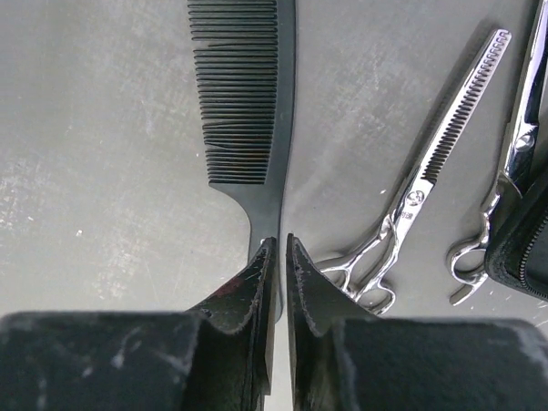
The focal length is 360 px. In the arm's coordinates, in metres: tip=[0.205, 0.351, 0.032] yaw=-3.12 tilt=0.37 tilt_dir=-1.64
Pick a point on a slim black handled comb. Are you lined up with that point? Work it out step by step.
Slim black handled comb: pixel (241, 14)
Going straight down, the gripper lands at: (281, 218)
Gap right in the image ~ -0.013 m
Gap up in the image ~ 0.085 m
Image right, in the arm's axes = (cos(yaw), sin(yaw)) = (cos(-3.12), sin(-3.12)) = (-1.000, -0.022)
Image up, in the arm's axes = (-sin(yaw), cos(yaw)) = (0.022, -1.000)
Move = gap right * image right + gap up * image up = -0.013 * (-1.000, -0.022) + 0.085 * (0.022, -1.000) = (0.015, -0.085) m
Goal = tip + move = (0.205, 0.351) + (0.015, -0.085) = (0.220, 0.266) m
Length of the move = sqrt(0.015**2 + (-0.085)**2) = 0.086 m
Lined up (within 0.02 m)? 0.086 >= 0.02, so no
